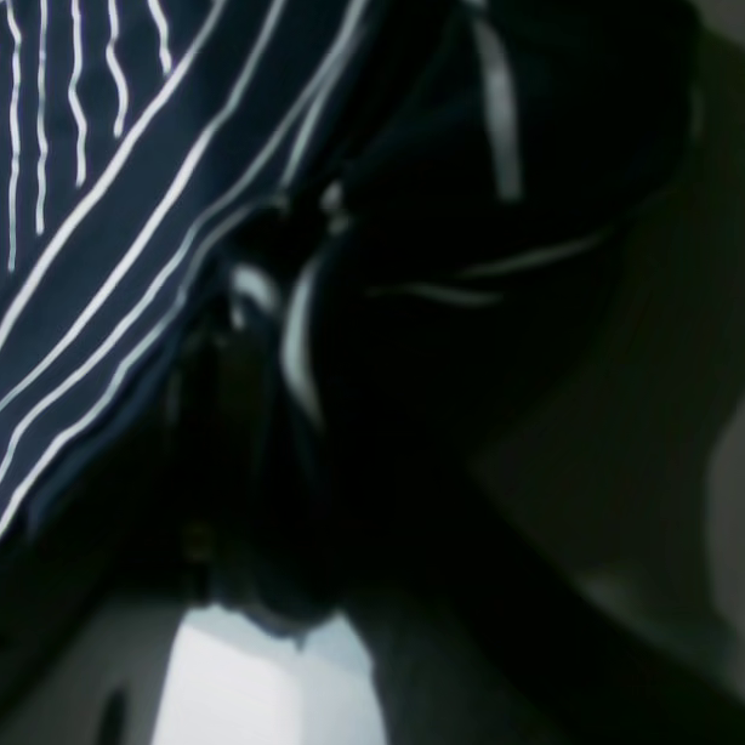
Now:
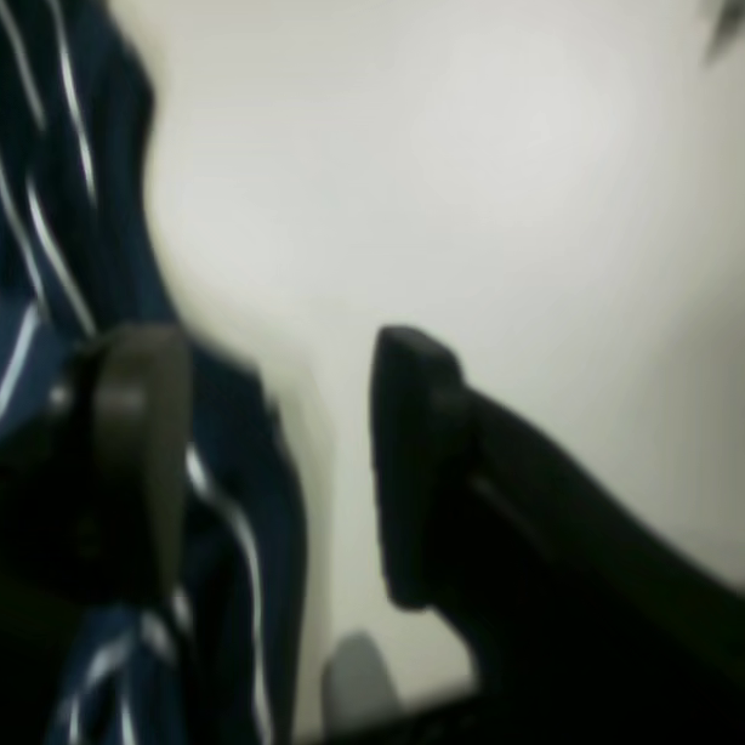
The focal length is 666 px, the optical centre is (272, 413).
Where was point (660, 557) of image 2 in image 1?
on the gripper
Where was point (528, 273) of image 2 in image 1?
out of view
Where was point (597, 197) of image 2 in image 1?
out of view
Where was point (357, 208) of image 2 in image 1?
out of view
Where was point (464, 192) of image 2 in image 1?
out of view
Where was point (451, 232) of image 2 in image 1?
out of view
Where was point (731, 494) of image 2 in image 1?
out of view
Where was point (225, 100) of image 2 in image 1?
out of view
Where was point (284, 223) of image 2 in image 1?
out of view
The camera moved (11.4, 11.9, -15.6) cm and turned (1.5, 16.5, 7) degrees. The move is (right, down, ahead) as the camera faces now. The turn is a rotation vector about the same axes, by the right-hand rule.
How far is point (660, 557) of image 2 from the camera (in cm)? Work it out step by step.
Match in image 1: it moves with the camera, so can't triangulate
Depth by eye ~ 6.2 cm
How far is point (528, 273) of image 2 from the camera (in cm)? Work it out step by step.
Match in image 1: out of view, so can't triangulate
Depth by eye ~ 16.6 cm
